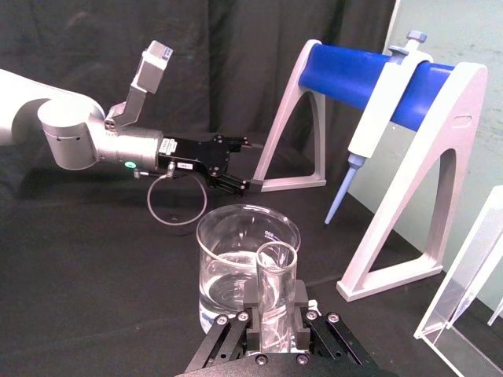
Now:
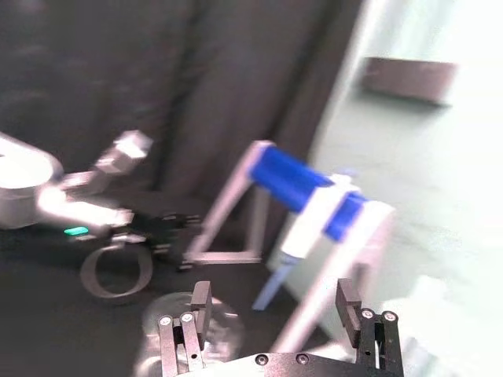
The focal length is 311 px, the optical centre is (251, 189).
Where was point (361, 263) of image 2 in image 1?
[449, 151]
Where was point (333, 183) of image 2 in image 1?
[403, 53]
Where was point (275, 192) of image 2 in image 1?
[332, 92]
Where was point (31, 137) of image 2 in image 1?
hidden
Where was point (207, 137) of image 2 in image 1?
[255, 63]
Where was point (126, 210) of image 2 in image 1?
[169, 138]
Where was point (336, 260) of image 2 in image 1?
[415, 148]
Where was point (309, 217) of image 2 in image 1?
[375, 101]
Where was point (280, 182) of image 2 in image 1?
[337, 80]
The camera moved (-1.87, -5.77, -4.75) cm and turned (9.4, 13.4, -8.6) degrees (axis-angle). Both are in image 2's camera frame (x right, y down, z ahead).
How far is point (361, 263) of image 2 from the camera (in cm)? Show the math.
In image 1: (449, 151)
Lens distortion: small
Corrected for the turn = (449, 151) rotated by (-9.4, -13.4, 8.6) degrees = (358, 225)
Shift in y = 225 - 263 = -38 px
Pixels from centre = 225 - 189 = 36 px
Depth = (focal length * move down - pixels from centre * move ahead) / shift = (311 * (-5.77) - 36 * (-4.75)) / (-38) = (-1794.47 - (-171)) / (-38) = -1623.47 / (-38) = 42.7 cm
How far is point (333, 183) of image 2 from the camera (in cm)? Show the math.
In image 1: (403, 53)
Lens distortion: small
Corrected for the turn = (403, 53) rotated by (-9.4, -13.4, 8.6) degrees = (328, 134)
Shift in y = 134 - 183 = -49 px
Pixels from centre = 134 - 189 = -55 px
Depth = (focal length * move down - pixels from centre * move ahead) / shift = (311 * (-5.77) - (-55) * (-4.75)) / (-49) = (-1794.47 - 261.25) / (-49) = -2055.72 / (-49) = 42.0 cm
